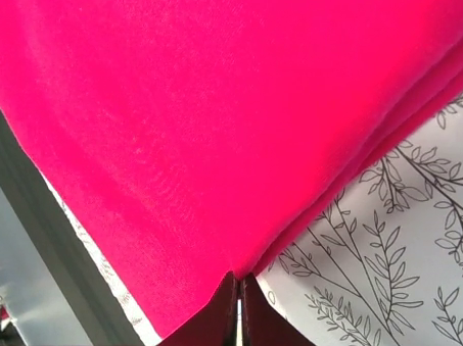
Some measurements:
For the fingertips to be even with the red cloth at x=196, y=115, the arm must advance 35 millimetres.
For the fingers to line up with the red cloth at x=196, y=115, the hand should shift 15 millimetres left.
